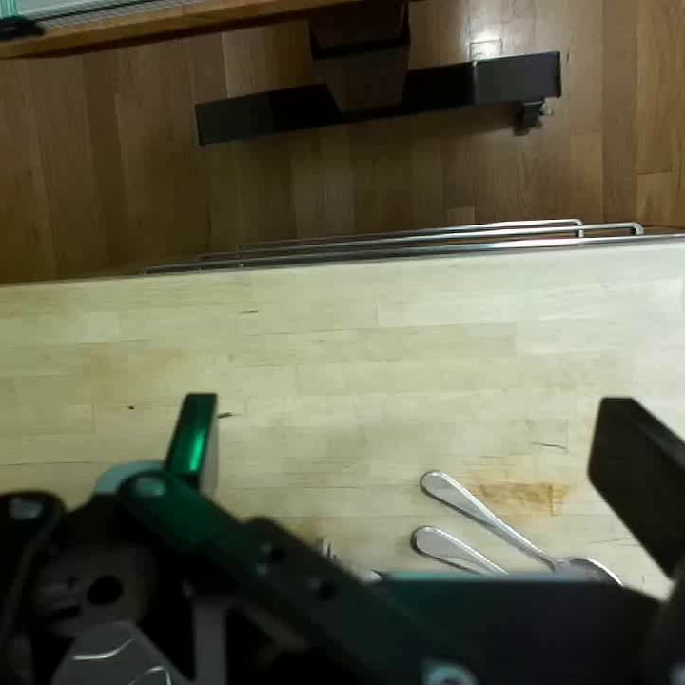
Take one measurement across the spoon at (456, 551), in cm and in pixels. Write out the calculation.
Physical size ≈ 7.0 cm
Opposite edges: (412, 534), (504, 569)
Size in the image = √((504 - 412)² + (569 - 534)²) = 98 px
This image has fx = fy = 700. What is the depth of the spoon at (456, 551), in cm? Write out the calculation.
Distance from the camera = focal length × physical size / size in the image = 700 × 7.0 / 98 = 50.0 cm
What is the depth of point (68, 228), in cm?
144.1
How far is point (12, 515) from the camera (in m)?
0.104
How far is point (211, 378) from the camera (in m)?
0.509
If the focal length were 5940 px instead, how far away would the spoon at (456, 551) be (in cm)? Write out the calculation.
Distance from the camera = focal length × physical size / size in the image = 5940 × 7.0 / 98 = 424.3 cm
